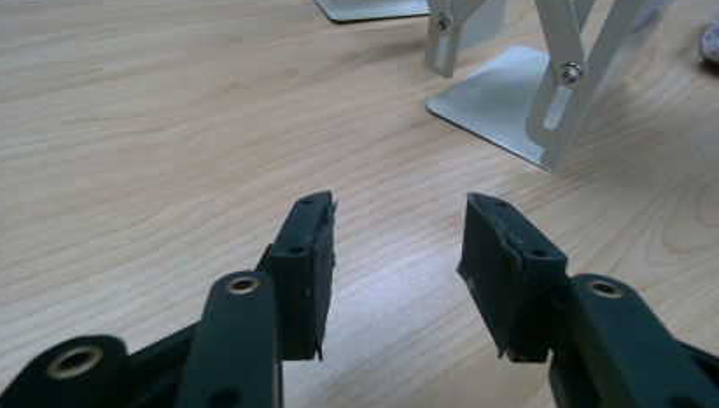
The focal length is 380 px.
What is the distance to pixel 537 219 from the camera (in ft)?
0.573

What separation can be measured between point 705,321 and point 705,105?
18.6 cm

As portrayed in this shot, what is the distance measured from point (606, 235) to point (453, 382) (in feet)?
0.336

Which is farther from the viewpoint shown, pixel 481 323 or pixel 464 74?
pixel 464 74

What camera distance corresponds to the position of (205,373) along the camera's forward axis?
0.048 meters

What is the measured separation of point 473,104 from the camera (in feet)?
0.790

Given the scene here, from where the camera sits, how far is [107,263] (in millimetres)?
150

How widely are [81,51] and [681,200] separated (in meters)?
0.383

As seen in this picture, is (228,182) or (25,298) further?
(228,182)

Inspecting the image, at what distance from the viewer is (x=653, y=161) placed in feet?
0.681

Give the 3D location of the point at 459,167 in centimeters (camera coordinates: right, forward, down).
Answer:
(5.2, 19.8, -1.9)

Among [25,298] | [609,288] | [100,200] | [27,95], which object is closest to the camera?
[609,288]

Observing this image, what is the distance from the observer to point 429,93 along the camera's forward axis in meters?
0.249

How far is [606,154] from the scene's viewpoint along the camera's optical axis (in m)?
0.210

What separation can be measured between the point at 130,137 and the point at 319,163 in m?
0.105

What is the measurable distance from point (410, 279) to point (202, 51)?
233 millimetres

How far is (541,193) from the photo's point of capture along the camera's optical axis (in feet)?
0.613

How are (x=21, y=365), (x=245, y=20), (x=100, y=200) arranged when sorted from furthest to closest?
(x=245, y=20) > (x=100, y=200) > (x=21, y=365)

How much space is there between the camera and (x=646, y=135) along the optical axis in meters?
0.225

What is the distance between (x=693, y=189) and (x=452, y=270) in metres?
0.144

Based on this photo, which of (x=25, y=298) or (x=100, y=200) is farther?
(x=100, y=200)

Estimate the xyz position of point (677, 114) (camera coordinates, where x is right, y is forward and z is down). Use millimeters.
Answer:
(207, 243, -58)

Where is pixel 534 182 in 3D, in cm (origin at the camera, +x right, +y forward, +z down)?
(8.9, 19.2, -1.1)
